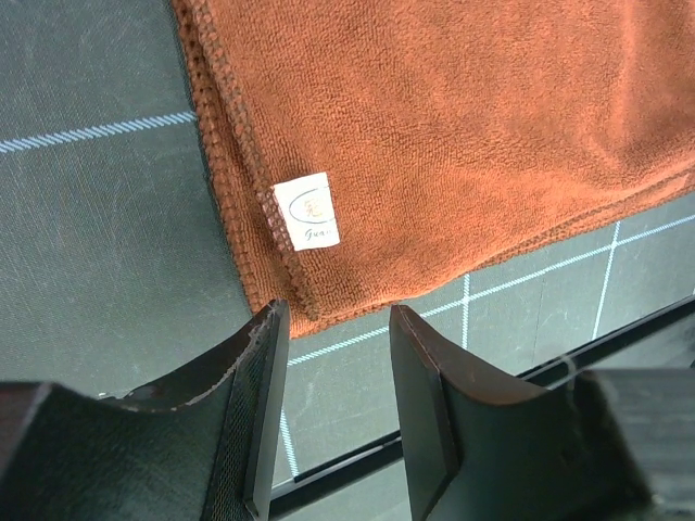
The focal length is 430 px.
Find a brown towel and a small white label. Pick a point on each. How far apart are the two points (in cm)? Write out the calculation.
Brown towel: pixel (479, 130), depth ≈ 17.3 cm
Small white label: pixel (305, 203), depth ≈ 15.5 cm
Difference in the image plane ≈ 7.6 cm
Depth difference = 17.3 - 15.5 = 1.8 cm
Straight-line distance = √(difference in the image plane² + depth difference²) = √(7.6² + 1.8²) = 7.8 cm
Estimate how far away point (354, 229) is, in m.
0.169
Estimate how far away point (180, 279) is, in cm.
15.5
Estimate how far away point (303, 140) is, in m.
0.149
